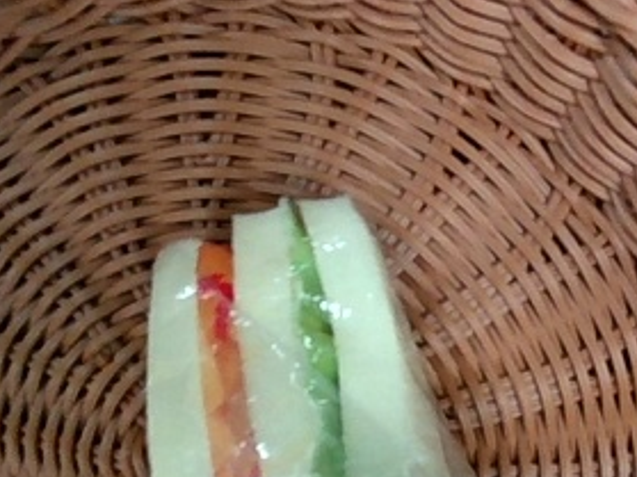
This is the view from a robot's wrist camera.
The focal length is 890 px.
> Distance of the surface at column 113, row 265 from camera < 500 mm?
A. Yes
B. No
A
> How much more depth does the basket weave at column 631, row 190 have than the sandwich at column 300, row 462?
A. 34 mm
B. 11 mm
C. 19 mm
A
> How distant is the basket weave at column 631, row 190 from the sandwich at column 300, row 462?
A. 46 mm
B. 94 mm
B
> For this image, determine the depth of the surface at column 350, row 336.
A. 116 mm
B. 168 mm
B
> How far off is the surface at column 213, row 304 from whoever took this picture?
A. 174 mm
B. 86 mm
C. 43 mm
A
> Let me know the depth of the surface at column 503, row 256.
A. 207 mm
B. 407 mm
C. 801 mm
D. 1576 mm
A
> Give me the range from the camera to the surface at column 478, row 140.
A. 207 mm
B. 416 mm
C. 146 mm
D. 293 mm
A
